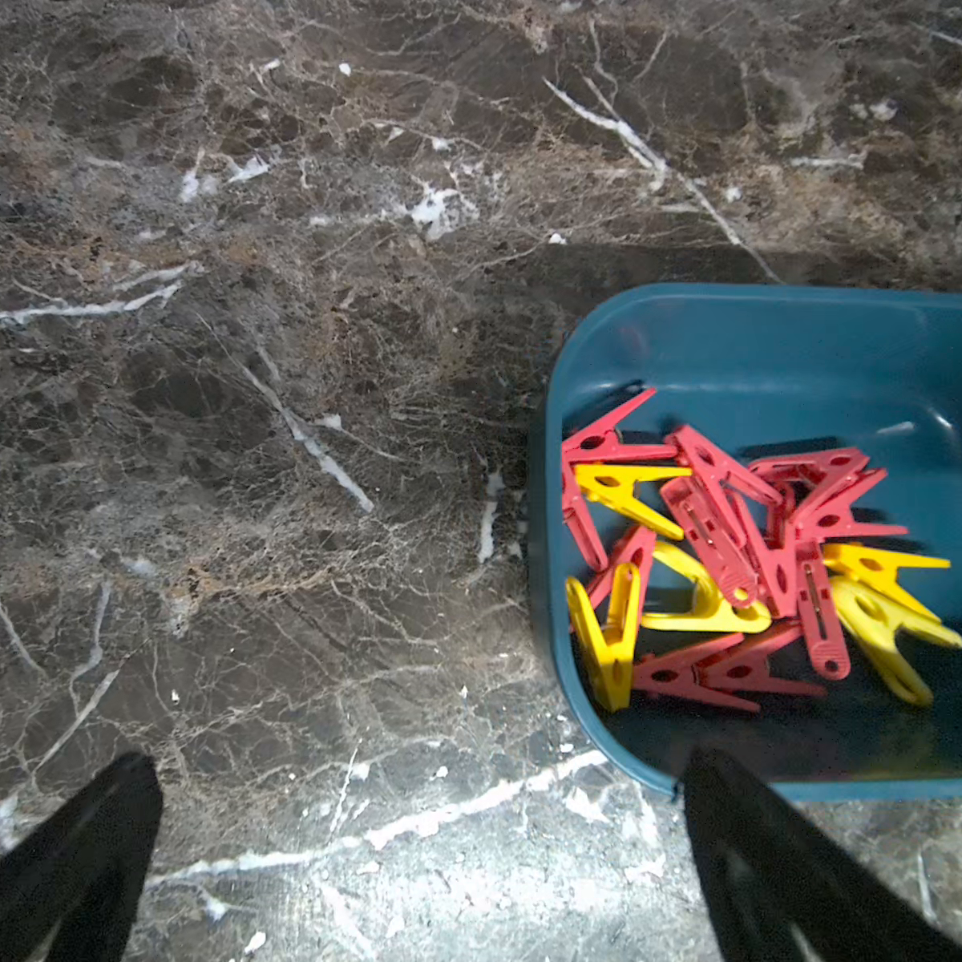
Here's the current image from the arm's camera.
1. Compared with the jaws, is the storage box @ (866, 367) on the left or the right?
Right.
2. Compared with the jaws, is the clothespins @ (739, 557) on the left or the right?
Right.
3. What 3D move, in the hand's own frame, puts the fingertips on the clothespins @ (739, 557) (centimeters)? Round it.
Right 14cm, down 5cm and forward 13cm.
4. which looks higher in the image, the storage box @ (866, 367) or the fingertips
The storage box @ (866, 367).
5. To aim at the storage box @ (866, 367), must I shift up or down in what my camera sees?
Up.
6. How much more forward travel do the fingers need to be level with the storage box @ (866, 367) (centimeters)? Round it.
18cm.
